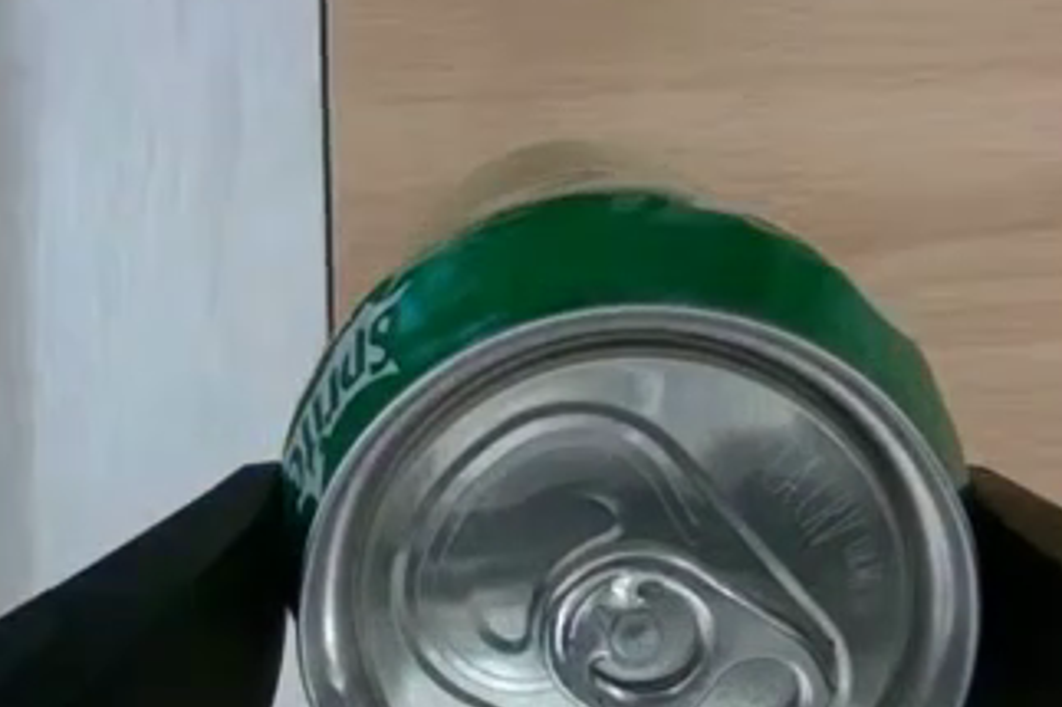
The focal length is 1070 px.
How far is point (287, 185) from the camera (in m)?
0.284
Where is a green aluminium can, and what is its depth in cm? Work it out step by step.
Pixel: (626, 531)
Opposite edges: (304, 580), (969, 525)
Apparent size = sqrt((969 - 304)^2 + (580 - 525)^2) = 667 px
Physical size: about 5.4 cm
Depth = focal length * physical size / apparent size = 1070 * 5.4 / 667 = 8.7 cm
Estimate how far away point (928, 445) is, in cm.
8.4
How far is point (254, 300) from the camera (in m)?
0.286
